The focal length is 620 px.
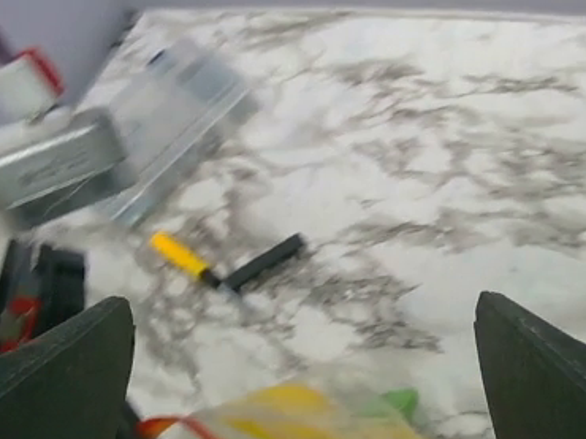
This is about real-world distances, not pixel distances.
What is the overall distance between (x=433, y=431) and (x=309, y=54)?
16.51 inches

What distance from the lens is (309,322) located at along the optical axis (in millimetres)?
505

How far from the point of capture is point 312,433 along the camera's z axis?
13.48 inches

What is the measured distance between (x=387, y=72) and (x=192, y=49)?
22.5cm

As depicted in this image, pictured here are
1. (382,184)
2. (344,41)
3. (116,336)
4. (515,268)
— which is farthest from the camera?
(344,41)

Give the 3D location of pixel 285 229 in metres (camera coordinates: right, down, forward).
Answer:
(-0.006, 0.009, 0.565)

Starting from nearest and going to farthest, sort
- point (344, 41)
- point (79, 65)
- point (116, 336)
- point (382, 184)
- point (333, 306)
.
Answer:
point (116, 336)
point (333, 306)
point (382, 184)
point (344, 41)
point (79, 65)

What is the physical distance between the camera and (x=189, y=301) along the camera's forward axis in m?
0.567

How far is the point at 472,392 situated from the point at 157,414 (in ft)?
0.852

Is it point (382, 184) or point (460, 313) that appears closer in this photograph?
point (460, 313)

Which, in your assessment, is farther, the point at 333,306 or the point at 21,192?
the point at 333,306

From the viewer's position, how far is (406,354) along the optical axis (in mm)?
458

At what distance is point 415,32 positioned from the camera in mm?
627

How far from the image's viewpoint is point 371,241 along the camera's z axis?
1.707 feet

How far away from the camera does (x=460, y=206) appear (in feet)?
1.648

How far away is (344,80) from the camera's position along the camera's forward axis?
0.633 meters

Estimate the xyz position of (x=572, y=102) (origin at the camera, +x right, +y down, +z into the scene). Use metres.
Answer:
(0.235, -0.098, 0.509)

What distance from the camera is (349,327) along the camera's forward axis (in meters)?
0.488

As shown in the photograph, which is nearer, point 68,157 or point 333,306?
point 68,157

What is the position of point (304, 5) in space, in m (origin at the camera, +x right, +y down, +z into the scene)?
(0.014, -0.247, 0.722)

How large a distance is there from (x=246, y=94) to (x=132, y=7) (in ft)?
1.167

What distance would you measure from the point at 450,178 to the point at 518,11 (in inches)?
7.64

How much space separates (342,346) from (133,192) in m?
0.276
